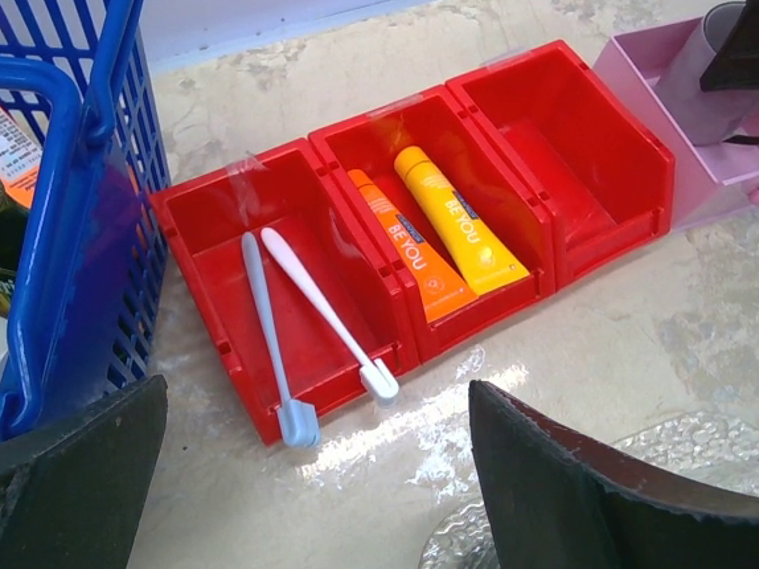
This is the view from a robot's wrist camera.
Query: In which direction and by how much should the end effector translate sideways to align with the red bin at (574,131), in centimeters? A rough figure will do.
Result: 21 centimeters to the right
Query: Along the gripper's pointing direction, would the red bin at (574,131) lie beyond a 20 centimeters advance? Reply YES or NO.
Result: YES
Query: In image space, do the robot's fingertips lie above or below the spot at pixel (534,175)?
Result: Below
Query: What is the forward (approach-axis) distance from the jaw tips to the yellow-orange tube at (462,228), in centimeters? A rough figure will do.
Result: 22 centimeters
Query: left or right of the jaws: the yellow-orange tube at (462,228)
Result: Right
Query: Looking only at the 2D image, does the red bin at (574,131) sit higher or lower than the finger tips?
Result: Higher
